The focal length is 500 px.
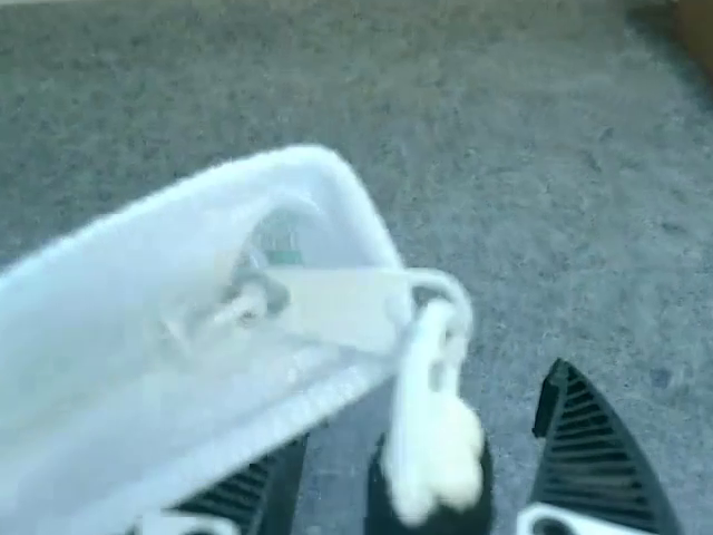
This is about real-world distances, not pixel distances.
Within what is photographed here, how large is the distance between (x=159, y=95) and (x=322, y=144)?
118 mm

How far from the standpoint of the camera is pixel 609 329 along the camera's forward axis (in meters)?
0.243

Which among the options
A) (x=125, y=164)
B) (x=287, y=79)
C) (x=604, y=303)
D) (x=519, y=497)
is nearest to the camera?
(x=519, y=497)

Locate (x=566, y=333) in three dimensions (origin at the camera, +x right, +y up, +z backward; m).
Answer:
(0.094, -0.031, -0.241)

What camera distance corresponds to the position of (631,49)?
0.370 meters

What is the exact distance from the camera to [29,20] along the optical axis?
1.247 feet

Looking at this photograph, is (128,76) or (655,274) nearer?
(655,274)

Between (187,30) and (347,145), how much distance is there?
170 millimetres

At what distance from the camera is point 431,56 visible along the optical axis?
0.360 metres

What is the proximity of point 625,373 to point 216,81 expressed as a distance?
30.1 centimetres

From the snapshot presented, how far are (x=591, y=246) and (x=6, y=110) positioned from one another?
0.367 m

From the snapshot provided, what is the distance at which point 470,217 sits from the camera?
0.912 ft

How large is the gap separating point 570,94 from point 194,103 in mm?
250

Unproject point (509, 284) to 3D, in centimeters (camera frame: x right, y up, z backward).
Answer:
(7.1, -0.8, -25.5)

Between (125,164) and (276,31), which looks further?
(276,31)

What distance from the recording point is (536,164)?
302 mm

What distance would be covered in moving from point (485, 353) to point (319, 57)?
0.242 m

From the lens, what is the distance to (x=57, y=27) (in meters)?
0.375

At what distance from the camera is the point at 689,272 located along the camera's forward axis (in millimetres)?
261

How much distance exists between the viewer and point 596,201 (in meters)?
0.287

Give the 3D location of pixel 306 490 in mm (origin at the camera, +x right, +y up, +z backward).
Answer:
(-25, -89, -202)

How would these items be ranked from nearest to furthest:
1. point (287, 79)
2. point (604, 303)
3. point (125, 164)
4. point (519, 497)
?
point (519, 497)
point (604, 303)
point (125, 164)
point (287, 79)

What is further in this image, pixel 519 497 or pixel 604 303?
pixel 604 303
